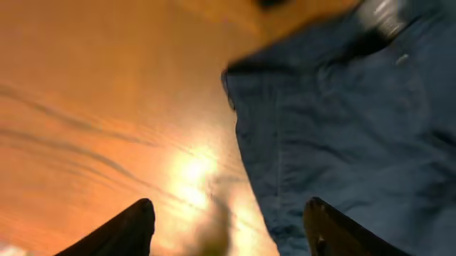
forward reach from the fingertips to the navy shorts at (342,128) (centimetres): 20.2
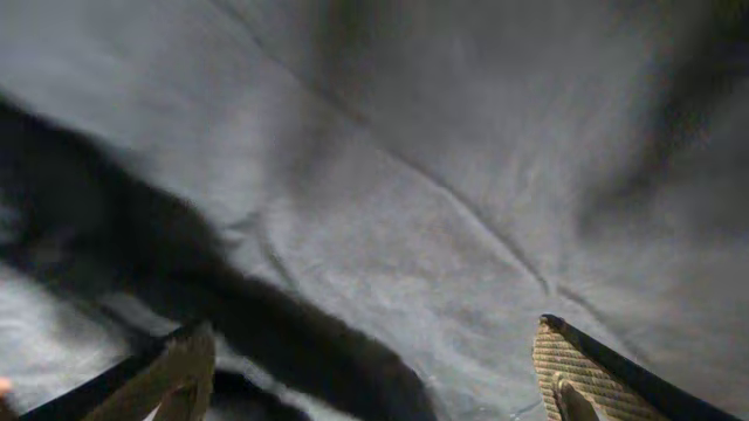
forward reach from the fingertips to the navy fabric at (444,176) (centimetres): 3.8
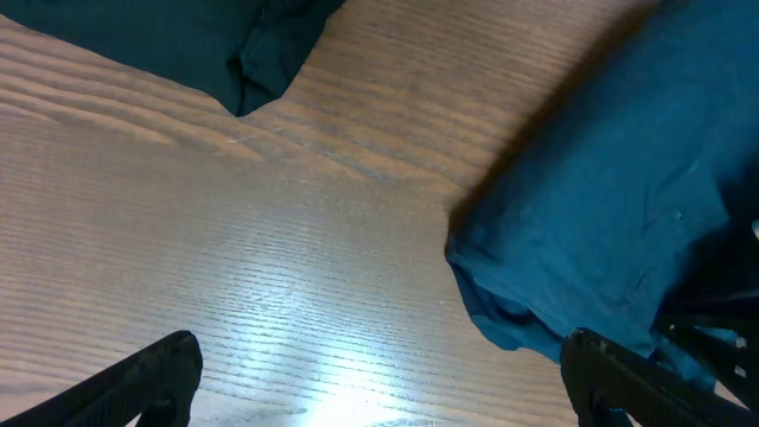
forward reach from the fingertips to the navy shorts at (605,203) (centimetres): 18.7
